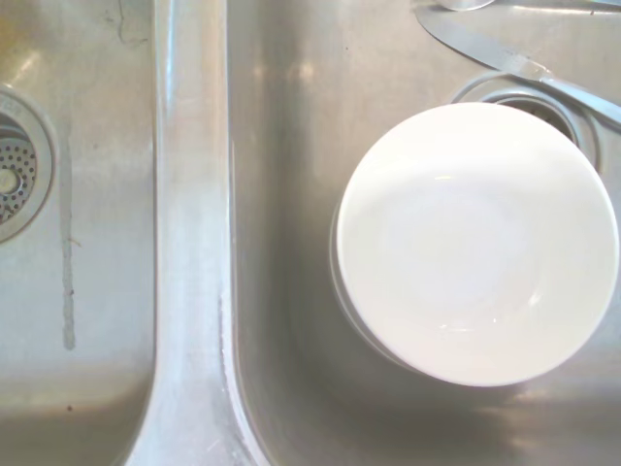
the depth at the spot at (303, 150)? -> It's roughly 40.1 centimetres from the lens.
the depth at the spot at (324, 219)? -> It's roughly 39.8 centimetres from the lens.
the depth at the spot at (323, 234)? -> It's roughly 39.7 centimetres from the lens.
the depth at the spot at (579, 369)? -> It's roughly 39.4 centimetres from the lens.
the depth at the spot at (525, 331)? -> It's roughly 30.7 centimetres from the lens.
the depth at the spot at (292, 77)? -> It's roughly 40.4 centimetres from the lens.
